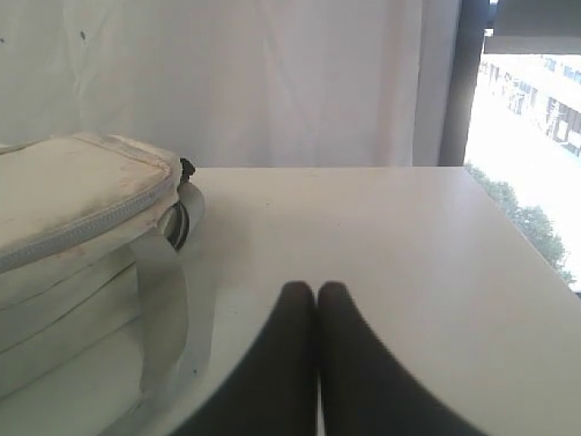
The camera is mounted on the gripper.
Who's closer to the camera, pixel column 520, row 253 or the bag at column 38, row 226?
Pretty sure it's the bag at column 38, row 226.
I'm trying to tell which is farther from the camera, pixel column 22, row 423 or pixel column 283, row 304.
It's pixel column 22, row 423.
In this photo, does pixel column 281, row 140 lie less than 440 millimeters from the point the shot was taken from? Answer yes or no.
no
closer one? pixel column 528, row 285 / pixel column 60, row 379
Pixel column 60, row 379, it seems.
